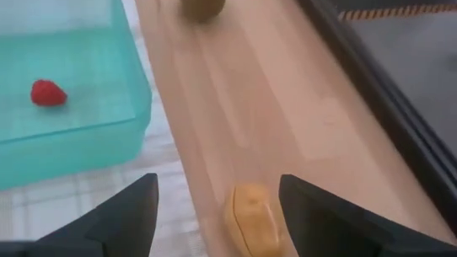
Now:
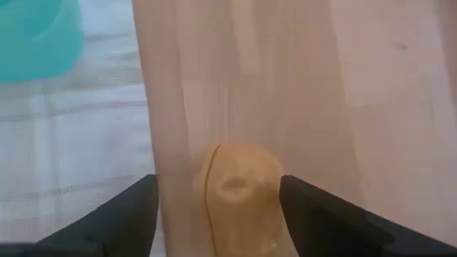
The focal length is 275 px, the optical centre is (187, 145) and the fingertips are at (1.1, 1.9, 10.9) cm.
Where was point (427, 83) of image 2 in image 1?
[350, 143]
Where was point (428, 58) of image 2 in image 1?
[345, 129]
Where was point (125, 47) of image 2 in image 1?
[166, 141]
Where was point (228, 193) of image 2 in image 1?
[251, 207]
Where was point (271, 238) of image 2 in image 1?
[280, 233]
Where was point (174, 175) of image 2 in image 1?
[208, 214]
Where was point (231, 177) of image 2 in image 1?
[249, 199]
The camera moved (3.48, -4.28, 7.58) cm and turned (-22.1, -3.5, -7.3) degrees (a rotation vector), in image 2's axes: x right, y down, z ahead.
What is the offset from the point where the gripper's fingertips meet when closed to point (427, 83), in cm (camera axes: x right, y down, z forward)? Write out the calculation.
Match in image 1: (350, 143)
Lens distortion: small
With the camera's turn undone = (350, 143) rotated by (22.1, 3.5, 7.3) degrees = (392, 54)
Disparity in x = 392 - 427 = -35 px
Pixels from centre = 392 - 187 = 205 px
Depth = (focal length × move right - pixels from centre × move ahead) / disparity = (275 × 3.48 - 205 × 7.58) / (-35) = (957 - 1553.9) / (-35) = -596.9 / (-35) = 17.1 cm
Right of the camera ≈ 15.2 cm
Down from the camera ≈ -3.8 cm
Offset = (right, down, depth) - fingertips = (15.2, -3.8, 17.1) - (1.1, 1.9, 10.9) = (14.1, -5.7, 6.2) cm
Would the fingertips close on that exact spot? no
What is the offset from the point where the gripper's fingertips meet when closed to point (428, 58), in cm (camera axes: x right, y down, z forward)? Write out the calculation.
Match in image 1: (345, 129)
Lens distortion: small
With the camera's turn undone = (345, 129) rotated by (22.1, 3.5, 7.3) degrees = (392, 37)
Disparity in x = 392 - 428 = -36 px
Pixels from centre = 392 - 187 = 205 px
Depth = (focal length × move right - pixels from centre × move ahead) / disparity = (275 × 3.48 - 205 × 7.58) / (-36) = (957 - 1553.9) / (-36) = -596.9 / (-36) = 16.6 cm
Right of the camera ≈ 14.8 cm
Down from the camera ≈ -5.3 cm
Offset = (right, down, depth) - fingertips = (14.8, -5.3, 16.6) - (1.1, 1.9, 10.9) = (13.7, -7.2, 5.7) cm
Would the fingertips close on that exact spot? no
